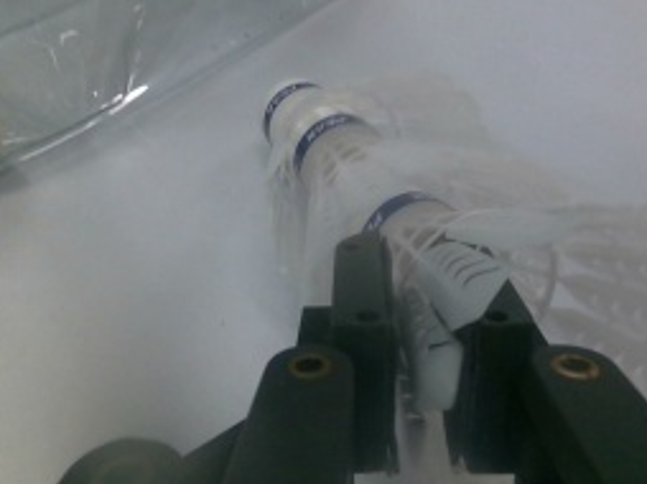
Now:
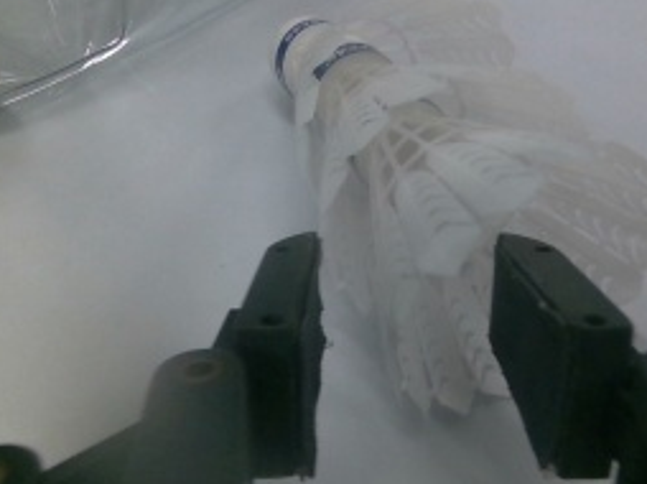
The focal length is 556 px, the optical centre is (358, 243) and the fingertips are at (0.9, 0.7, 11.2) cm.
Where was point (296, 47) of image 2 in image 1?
[283, 113]
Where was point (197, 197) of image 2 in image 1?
[196, 254]
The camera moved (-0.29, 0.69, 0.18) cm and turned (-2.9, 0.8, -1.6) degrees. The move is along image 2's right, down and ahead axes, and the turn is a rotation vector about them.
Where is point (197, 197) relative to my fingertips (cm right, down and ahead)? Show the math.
In image 1: (196, 254)
Lens distortion: small
Without the rotation = (196, 254) rotated by (2.9, -0.8, 1.6) degrees = (188, 221)
Disparity in y = 221 − 197 = 24 px
Pixels from centre = 221 − 243 = -22 px
Depth = (focal length × move down − pixels from centre × move ahead) / disparity = (556 × 0.69 − (-22) × 0.18) / 24 = (383.64 − (-3.96)) / 24 = 387.6 / 24 = 16.2 cm
Right of the camera = (x − centre x) × depth / focal length = (197 − 358) × 16.2 / 556 = -4.7 cm
Down from the camera = (y − centre y) × depth / focal length = (197 − 243) × 16.2 / 556 = -1.3 cm
Offset = (right, down, depth) − fingertips = (-4.7, -1.3, 16.2) − (0.9, 0.7, 11.2) = (-5.6, -2.0, 5.0) cm
Between the fingers? no
